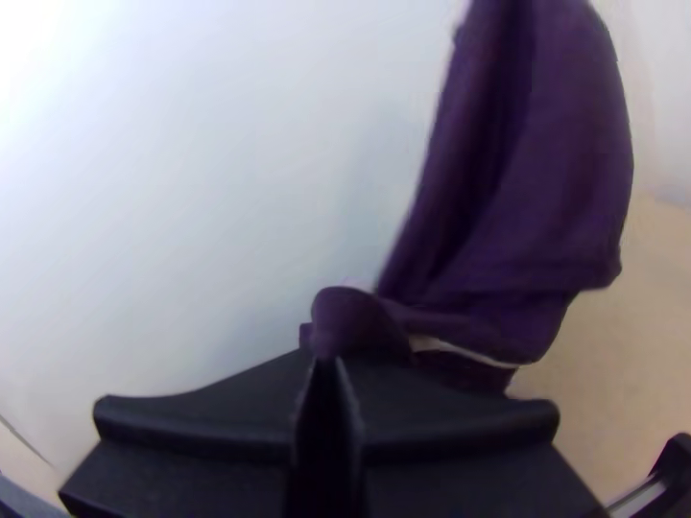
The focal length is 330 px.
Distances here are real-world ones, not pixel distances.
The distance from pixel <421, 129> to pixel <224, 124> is 13.8 inches.
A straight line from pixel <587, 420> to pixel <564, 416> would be 1.2 inches long.
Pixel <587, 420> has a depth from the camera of 10.0 inches.
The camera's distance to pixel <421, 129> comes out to 22.6 inches.
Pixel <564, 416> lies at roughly 10.7 inches from the camera.
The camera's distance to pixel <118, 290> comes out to 18.3 inches.
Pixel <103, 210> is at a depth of 16.6 inches.
